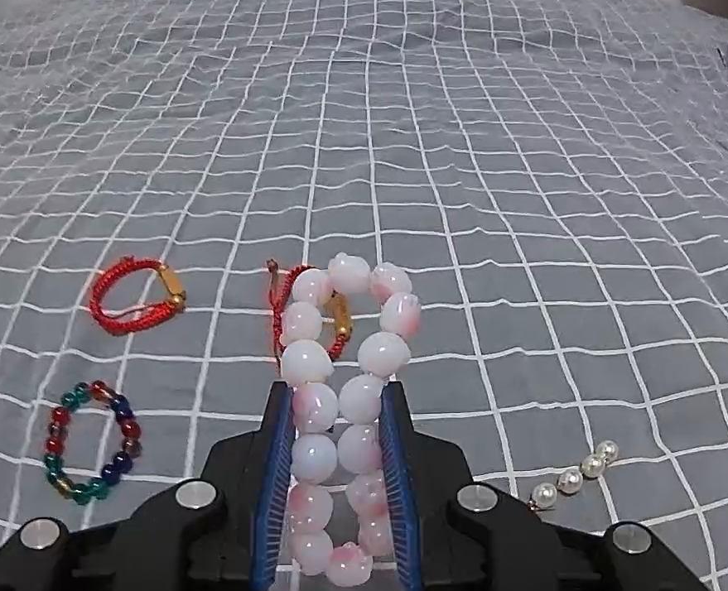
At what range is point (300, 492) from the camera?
0.114 metres

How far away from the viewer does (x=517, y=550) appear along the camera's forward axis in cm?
6.5

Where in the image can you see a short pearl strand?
[572,476]

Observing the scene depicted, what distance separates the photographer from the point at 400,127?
504 mm

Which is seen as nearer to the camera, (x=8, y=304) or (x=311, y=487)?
(x=311, y=487)

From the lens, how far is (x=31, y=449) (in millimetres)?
218

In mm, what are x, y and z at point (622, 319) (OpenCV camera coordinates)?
(162, 16, 291)

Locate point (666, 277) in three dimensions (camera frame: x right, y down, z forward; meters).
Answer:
(0.217, -0.011, 0.321)

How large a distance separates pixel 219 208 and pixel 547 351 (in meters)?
0.260

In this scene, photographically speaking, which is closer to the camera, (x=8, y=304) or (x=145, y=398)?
(x=145, y=398)

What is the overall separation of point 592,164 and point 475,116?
146 mm

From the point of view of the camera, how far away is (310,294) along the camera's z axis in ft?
0.439

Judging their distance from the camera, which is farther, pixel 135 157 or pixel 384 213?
pixel 135 157

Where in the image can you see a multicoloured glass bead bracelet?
[92, 442]

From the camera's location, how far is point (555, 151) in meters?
0.472

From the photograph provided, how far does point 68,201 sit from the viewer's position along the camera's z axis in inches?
15.17

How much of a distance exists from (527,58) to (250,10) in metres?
0.476

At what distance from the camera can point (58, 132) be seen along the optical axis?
1.687 ft

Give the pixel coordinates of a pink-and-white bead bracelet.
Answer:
[348, 381]

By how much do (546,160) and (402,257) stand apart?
0.220 m
